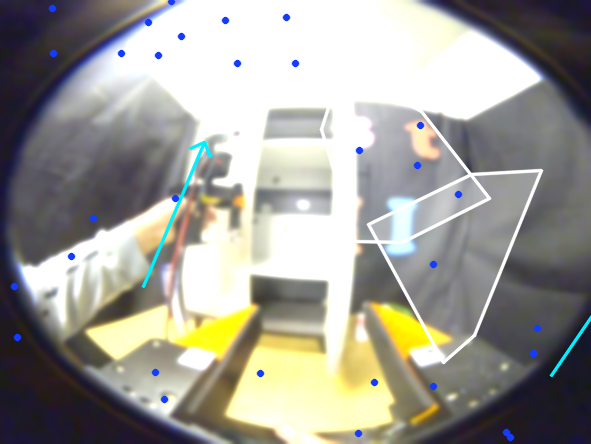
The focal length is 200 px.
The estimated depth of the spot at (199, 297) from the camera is 624 mm.
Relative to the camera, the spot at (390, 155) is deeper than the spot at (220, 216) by 310 mm.
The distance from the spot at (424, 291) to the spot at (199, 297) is 1093 mm.
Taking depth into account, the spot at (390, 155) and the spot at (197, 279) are 1120 mm apart.
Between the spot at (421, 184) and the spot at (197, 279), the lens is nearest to the spot at (197, 279).
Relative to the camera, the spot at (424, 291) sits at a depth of 848 mm.
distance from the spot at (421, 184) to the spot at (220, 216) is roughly 976 mm
